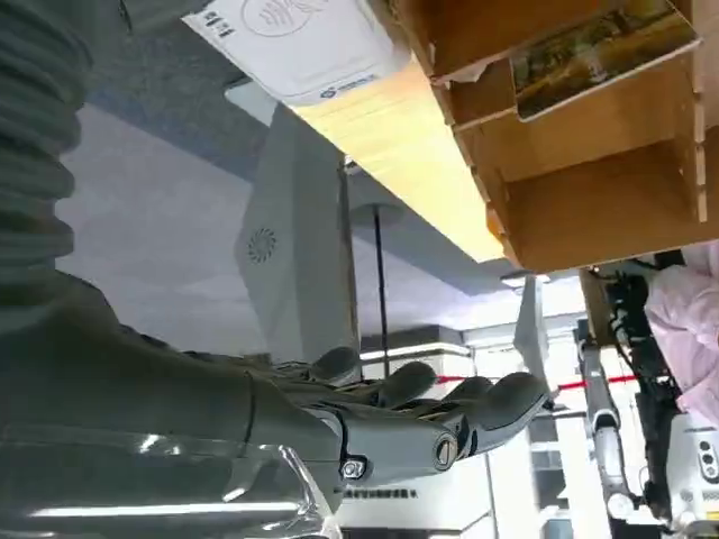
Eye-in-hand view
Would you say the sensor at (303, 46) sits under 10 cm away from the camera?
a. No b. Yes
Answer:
a. No
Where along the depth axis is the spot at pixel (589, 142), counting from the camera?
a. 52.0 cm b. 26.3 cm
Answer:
b. 26.3 cm
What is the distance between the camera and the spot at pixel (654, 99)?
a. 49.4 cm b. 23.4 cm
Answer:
b. 23.4 cm
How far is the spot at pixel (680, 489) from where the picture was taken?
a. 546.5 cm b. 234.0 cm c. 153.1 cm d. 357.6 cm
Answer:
c. 153.1 cm
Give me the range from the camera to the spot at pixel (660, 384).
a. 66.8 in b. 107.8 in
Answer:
a. 66.8 in
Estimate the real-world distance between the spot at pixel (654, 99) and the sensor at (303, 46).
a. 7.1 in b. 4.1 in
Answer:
a. 7.1 in
